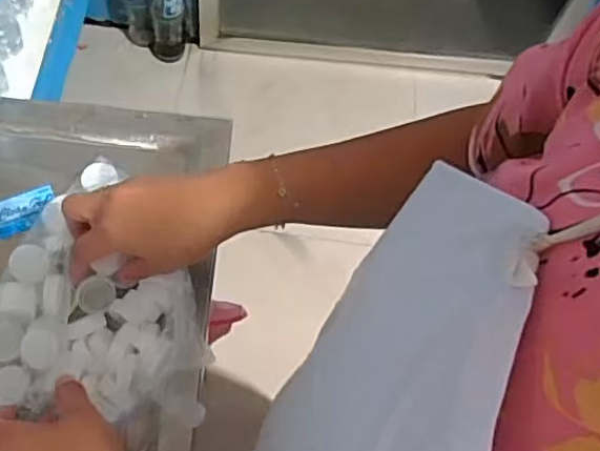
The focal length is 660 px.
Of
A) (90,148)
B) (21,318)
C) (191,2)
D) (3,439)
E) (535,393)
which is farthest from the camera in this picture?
(191,2)

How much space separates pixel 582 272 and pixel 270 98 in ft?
4.944

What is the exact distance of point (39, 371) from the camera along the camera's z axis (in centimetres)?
48.2

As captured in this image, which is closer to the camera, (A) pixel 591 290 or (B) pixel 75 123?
(A) pixel 591 290

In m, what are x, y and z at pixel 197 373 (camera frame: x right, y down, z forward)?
(-0.077, 0.110, 0.481)

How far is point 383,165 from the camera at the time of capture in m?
0.475

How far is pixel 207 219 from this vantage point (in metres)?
0.449

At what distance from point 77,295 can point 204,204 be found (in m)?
0.146

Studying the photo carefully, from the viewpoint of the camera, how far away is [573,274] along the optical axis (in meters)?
0.249

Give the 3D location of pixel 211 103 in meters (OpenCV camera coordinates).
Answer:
(-0.231, -0.314, 1.679)

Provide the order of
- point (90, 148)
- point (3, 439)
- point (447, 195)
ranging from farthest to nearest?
point (90, 148), point (3, 439), point (447, 195)

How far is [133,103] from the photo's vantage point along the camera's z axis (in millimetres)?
1617

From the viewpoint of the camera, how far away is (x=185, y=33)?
1.659 metres

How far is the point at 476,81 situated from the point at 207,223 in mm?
1455

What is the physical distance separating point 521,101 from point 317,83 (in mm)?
1391

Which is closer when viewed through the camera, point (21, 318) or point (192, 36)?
point (21, 318)

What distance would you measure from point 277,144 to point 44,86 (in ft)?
3.349

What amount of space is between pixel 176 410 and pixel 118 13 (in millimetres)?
1453

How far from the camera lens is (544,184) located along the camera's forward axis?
0.284m

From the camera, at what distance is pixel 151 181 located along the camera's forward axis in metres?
0.468

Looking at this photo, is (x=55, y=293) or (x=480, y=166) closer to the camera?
(x=480, y=166)

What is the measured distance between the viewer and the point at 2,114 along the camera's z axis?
22.86 inches

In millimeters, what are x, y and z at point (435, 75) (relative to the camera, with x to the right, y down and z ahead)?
(338, -385, 1761)
